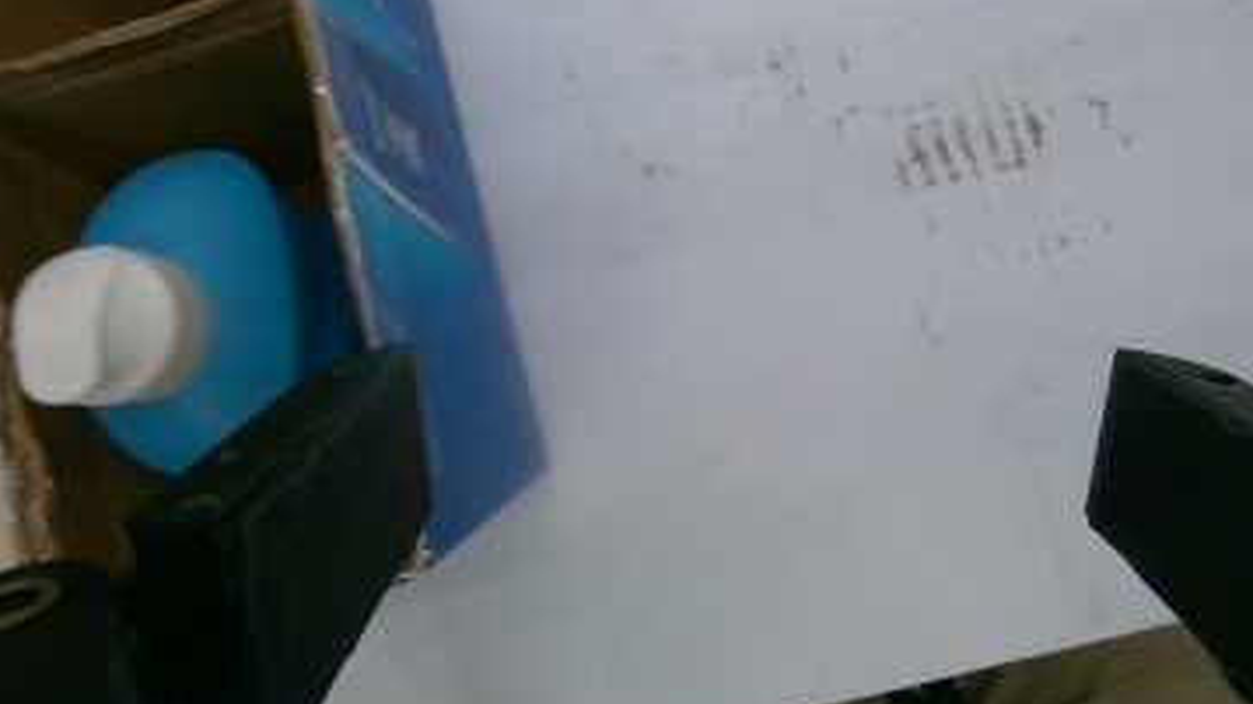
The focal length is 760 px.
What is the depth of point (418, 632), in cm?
34.4
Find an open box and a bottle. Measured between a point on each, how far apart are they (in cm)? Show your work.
Open box: pixel (404, 169), depth ≈ 23.7 cm
Bottle: pixel (166, 316), depth ≈ 15.6 cm
Gap across the image ≈ 5.1 cm
Depth gap = 23.7 - 15.6 = 8.1 cm
Total distance = √(gap across the image² + depth gap²) = √(5.1² + 8.1²) = 9.6 cm
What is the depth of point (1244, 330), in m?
0.353
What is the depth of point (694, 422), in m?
0.348
